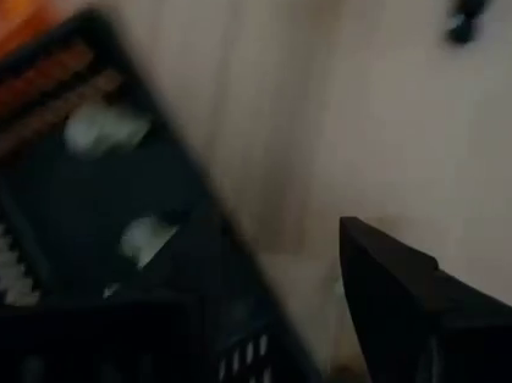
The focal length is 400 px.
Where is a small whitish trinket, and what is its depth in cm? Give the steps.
Location: (148, 234)
Opposite edges: (127, 256), (159, 220)
Size in the image = √((159 - 127)² + (256 - 220)²) = 48 px
True size ≈ 2.3 cm
Depth = focal length · true size / size in the image = 400 · 2.3 / 48 = 19.2 cm
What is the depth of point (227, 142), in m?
0.19
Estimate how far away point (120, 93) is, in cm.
17.9
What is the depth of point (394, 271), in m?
0.07
